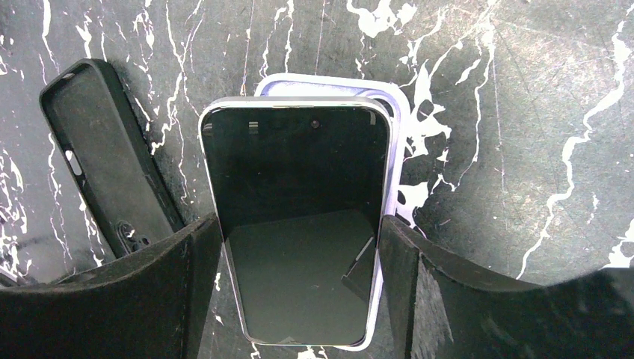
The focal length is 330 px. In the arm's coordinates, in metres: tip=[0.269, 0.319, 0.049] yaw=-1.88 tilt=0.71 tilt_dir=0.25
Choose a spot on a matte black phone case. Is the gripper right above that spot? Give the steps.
Matte black phone case: pixel (84, 104)
Spot straight below the gripper: (300, 221)
Gap right in the image: about -0.179 m
Gap up in the image: about 0.048 m
Image right, in the arm's axes = (cos(yaw), sin(yaw)) = (cos(-1.88), sin(-1.88)) = (-0.304, -0.953)
Image up, in the arm's axes = (-sin(yaw), cos(yaw)) = (0.953, -0.304)
Move = gap right * image right + gap up * image up = -0.179 * (-0.304, -0.953) + 0.048 * (0.953, -0.304) = (0.100, 0.156) m
Target = tip + move = (0.269, 0.319) + (0.100, 0.156) = (0.369, 0.475) m
Distance to move = sqrt(0.100^2 + 0.156^2) = 0.185 m
Lined up (within 0.02 m)? 0.185 >= 0.02, so no
